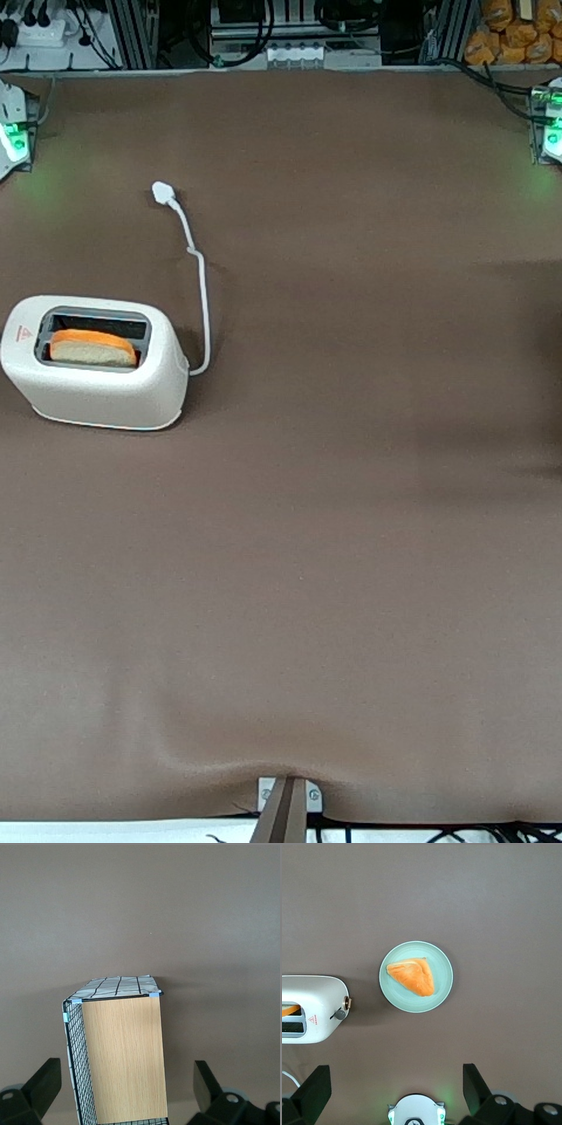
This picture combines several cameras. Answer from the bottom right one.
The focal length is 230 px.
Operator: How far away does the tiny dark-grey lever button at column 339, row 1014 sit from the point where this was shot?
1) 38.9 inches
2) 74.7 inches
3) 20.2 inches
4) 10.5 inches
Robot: 3
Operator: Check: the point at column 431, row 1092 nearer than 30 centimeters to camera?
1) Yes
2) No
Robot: 2
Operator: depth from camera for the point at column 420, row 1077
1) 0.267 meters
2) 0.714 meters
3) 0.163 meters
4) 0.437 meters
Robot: 2
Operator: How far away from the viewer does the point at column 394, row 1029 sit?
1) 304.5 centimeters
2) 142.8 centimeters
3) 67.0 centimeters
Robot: 3
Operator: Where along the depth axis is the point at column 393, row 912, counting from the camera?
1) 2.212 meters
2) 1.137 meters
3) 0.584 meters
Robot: 3
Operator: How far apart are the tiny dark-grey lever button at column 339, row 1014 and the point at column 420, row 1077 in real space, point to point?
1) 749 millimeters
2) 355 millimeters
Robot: 2
